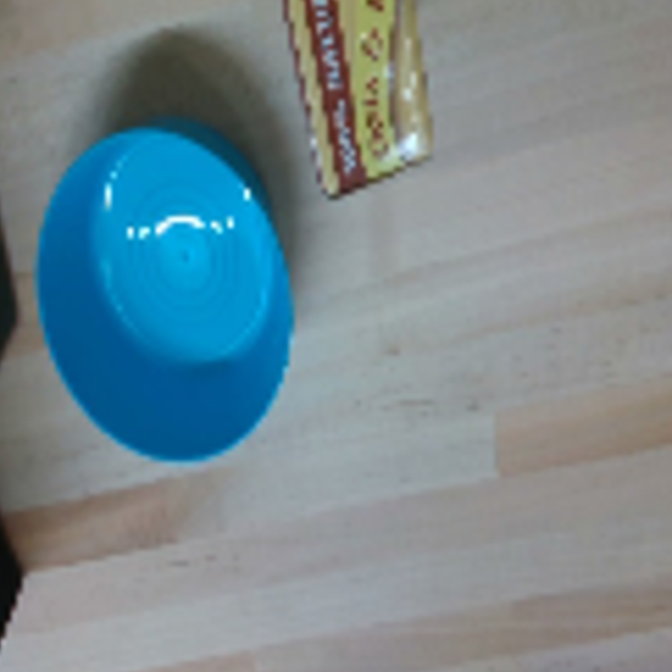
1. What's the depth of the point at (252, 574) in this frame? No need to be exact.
Roughly 15 inches
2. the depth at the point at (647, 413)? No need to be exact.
Roughly 14 inches
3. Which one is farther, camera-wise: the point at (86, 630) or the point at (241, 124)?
The point at (86, 630)
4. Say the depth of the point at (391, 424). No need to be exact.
Roughly 14 inches
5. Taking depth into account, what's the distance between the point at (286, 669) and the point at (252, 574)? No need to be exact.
Roughly 2 inches
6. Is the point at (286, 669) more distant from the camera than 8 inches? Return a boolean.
True
